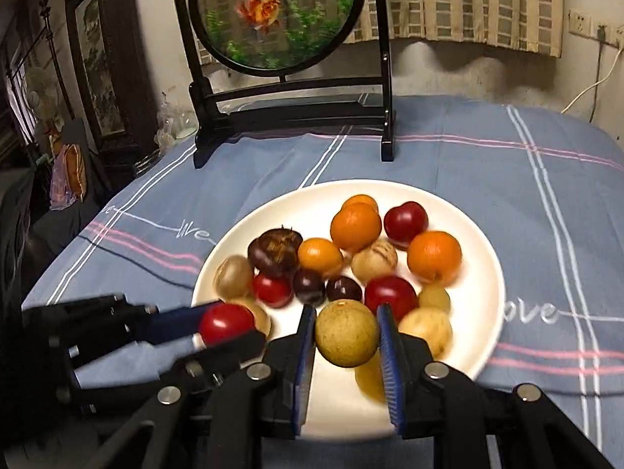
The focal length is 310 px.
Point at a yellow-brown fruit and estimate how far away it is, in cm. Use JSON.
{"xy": [347, 333], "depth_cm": 10.3}
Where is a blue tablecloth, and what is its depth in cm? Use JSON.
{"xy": [576, 229], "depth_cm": 26.6}
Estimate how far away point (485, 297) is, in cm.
21.6
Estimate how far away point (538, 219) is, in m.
0.29
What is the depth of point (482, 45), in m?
0.81
